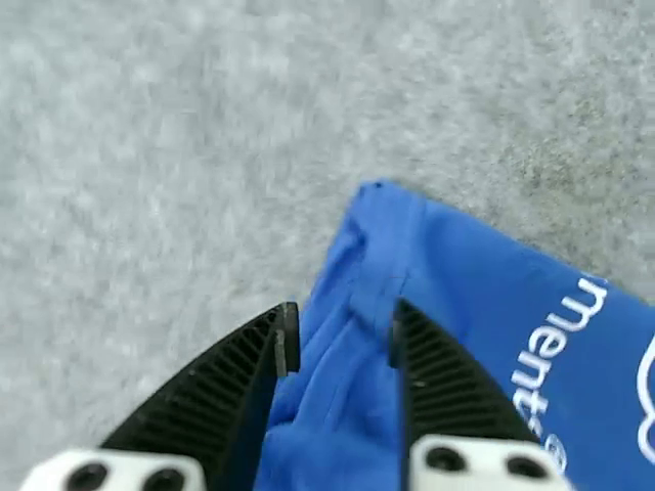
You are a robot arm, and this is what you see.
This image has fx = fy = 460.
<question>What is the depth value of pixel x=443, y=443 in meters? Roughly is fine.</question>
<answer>about 0.08 m</answer>
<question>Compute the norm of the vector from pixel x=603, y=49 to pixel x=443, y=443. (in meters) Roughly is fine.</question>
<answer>about 0.15 m</answer>
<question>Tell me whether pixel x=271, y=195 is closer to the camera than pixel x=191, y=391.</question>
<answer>no</answer>
